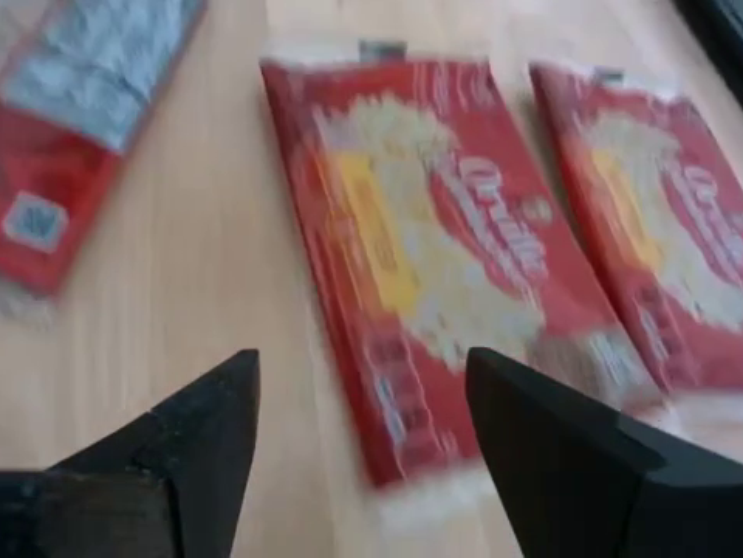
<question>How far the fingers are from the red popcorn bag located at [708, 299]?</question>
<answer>From the end effector fingertips to the red popcorn bag located at [708, 299] it is 171 mm.</answer>
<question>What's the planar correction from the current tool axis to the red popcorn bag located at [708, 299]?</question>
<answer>The in-plane displacement from the gripper axis to the red popcorn bag located at [708, 299] amounts to 146 mm right and 20 mm down.</answer>
